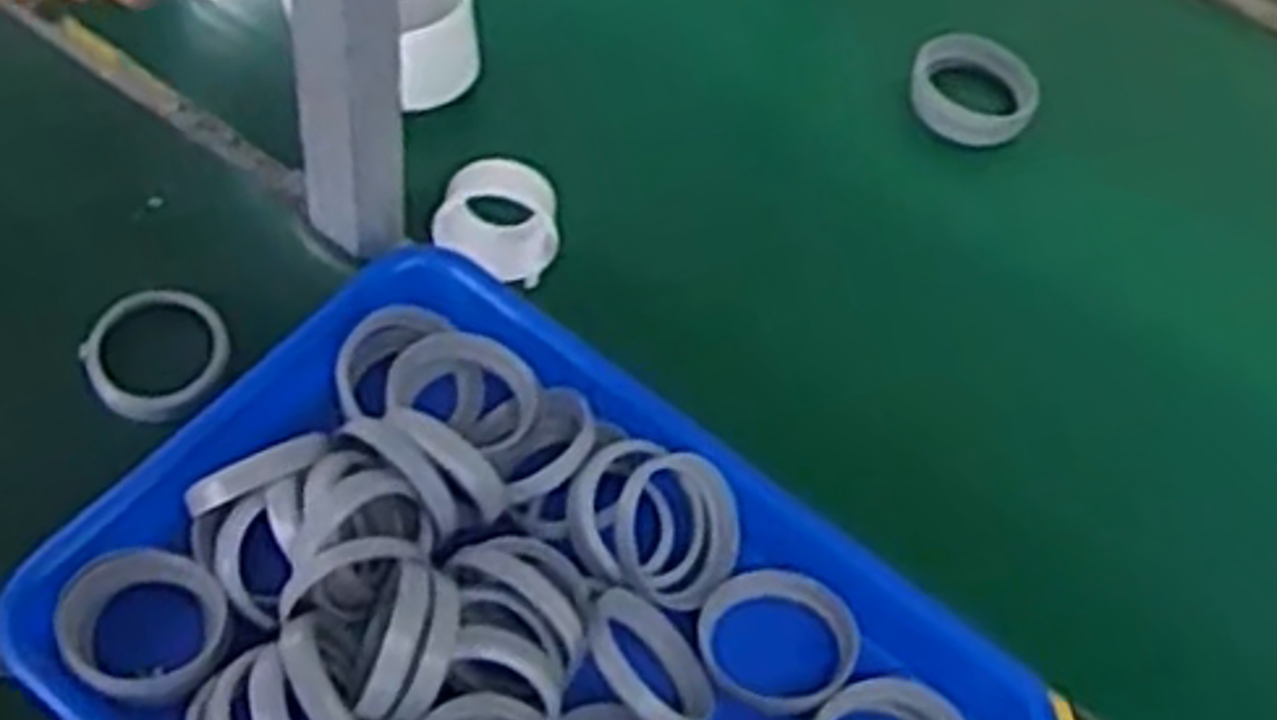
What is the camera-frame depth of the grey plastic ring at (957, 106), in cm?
78.2
